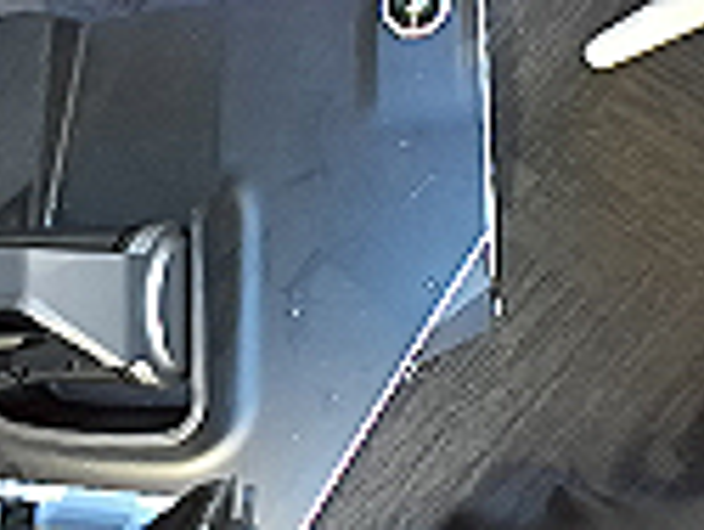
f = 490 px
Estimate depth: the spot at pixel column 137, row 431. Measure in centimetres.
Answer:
About 40 centimetres.
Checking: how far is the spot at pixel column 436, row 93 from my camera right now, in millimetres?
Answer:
About 435 millimetres.
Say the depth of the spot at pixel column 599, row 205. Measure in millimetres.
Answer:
About 681 millimetres.
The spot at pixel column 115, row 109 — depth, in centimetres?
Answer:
About 48 centimetres.
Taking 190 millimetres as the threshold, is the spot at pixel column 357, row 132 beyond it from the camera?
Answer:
Yes.
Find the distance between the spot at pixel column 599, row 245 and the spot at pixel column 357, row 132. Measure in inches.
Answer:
About 16 inches.
